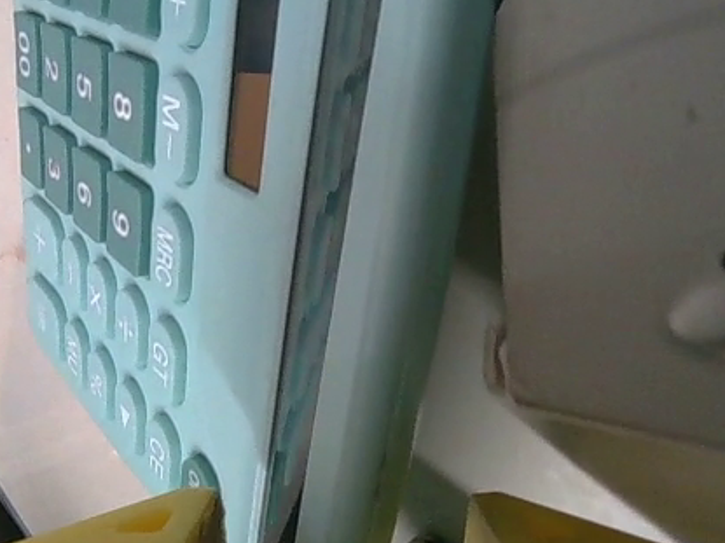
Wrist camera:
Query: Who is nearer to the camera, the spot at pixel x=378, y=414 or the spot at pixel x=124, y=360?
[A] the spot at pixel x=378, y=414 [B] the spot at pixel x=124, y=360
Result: [A]
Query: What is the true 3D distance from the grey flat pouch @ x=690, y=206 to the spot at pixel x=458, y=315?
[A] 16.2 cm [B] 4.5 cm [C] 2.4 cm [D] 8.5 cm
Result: [B]
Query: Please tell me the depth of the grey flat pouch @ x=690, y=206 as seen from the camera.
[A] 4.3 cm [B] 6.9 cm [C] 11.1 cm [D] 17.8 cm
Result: [B]
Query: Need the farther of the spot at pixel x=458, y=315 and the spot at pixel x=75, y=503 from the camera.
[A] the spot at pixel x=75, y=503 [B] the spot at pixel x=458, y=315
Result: [A]
